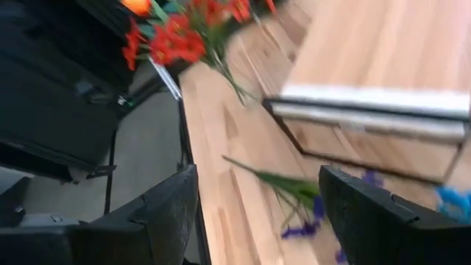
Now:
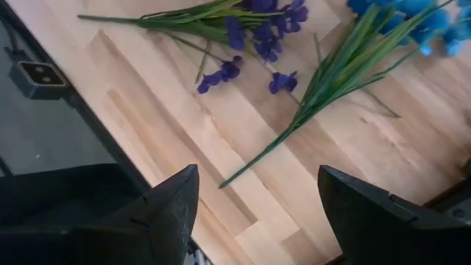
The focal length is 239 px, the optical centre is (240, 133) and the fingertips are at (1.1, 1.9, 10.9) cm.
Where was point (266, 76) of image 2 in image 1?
[336, 245]
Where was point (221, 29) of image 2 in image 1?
[310, 199]
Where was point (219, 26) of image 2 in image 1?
[309, 197]
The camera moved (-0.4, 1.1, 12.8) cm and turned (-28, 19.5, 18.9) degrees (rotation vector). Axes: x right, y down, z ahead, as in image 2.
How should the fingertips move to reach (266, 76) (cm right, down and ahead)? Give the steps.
In image 1: (336, 245)
Lens distortion: small
Without the rotation = (336, 245) rotated by (28, -19.5, -18.9) degrees = (255, 100)
Shift in y = 100 - 76 = 24 px
Pixels from centre = 100 - 133 = -33 px
Depth = (focal length * move down - pixels from centre * move ahead) / shift = (239 * 1.1 - (-33) * 12.8) / 24 = (262.9 - (-422.4)) / 24 = 685.3 / 24 = 28.6 cm
Right of the camera = (x - centre x) * depth / focal length = (266 - 240) * 28.6 / 239 = 3.1 cm
Down from the camera = (y - centre y) * depth / focal length = (76 - 133) * 28.6 / 239 = -6.8 cm
Offset = (right, down, depth) - fingertips = (3.1, -6.8, 28.6) - (1.1, 1.9, 10.9) = (2.0, -8.7, 17.7) cm
Between the fingers? no
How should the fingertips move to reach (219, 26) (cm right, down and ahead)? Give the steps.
In image 1: (309, 197)
Lens distortion: small
Without the rotation = (309, 197) rotated by (28, -19.5, -18.9) degrees = (223, 67)
Shift in y = 67 - 26 = 41 px
Pixels from centre = 67 - 133 = -66 px
Depth = (focal length * move down - pixels from centre * move ahead) / shift = (239 * 1.1 - (-66) * 12.8) / 41 = (262.9 - (-844.8)) / 41 = 1107.7 / 41 = 27.0 cm
Right of the camera = (x - centre x) * depth / focal length = (219 - 240) * 27.0 / 239 = -2.4 cm
Down from the camera = (y - centre y) * depth / focal length = (26 - 133) * 27.0 / 239 = -12.1 cm
Offset = (right, down, depth) - fingertips = (-2.4, -12.1, 27.0) - (1.1, 1.9, 10.9) = (-3.5, -14.0, 16.1) cm
Between the fingers? no
